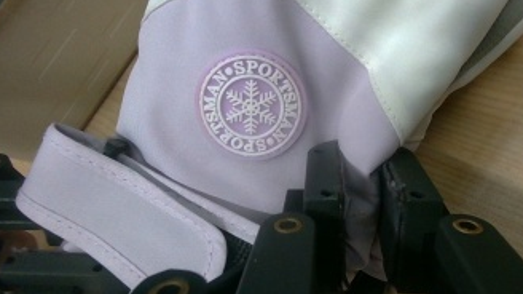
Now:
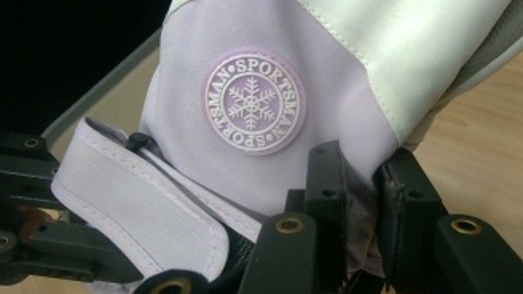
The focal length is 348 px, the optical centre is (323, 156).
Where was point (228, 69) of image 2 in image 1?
moved
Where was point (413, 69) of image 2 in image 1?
moved
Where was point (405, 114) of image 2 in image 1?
moved
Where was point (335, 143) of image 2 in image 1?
moved
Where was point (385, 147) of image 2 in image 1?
moved
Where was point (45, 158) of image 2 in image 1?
moved
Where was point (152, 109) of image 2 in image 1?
moved
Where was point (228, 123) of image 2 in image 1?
moved
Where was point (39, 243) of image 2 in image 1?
moved
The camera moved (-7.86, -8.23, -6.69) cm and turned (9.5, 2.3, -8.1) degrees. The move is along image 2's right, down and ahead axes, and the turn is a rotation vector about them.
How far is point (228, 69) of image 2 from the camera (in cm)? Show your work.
Same point in image 1: it moved, so can't triangulate
Depth ≈ 9.1 cm
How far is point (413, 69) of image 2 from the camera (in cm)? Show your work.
Same point in image 1: it moved, so can't triangulate
Depth ≈ 8.6 cm
